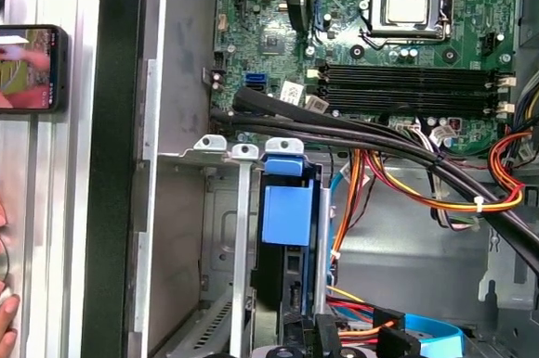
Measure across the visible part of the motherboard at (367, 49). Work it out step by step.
True size ≈ 24.7 cm
Edge pixels: (214, 43), (513, 56)
Size in pixels = √((513 − 214)² + (56 − 43)²) = 299 px
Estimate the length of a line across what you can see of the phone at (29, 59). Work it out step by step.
True size ≈ 7.9 cm
Edge pixels: (29, 25), (29, 112)
Size in pixels = 112 − 25 = 87 px
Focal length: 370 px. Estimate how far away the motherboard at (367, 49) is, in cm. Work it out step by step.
Distance = focal length × true size / size in pixels = 370 × 24.7 / 299 = 30.6 cm
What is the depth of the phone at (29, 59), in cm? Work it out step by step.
Distance = focal length × true size / size in pixels = 370 × 7.9 / 87 = 33.6 cm
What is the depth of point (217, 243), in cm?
32.4
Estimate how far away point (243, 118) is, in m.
0.254
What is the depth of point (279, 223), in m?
0.166
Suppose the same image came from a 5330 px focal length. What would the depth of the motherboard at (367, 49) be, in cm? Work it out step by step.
Distance = focal length × true size / size in pixels = 5330 × 24.7 / 299 = 440.3 cm
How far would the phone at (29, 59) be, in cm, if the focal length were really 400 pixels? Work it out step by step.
Distance = focal length × true size / size in pixels = 400 × 7.9 / 87 = 36.3 cm
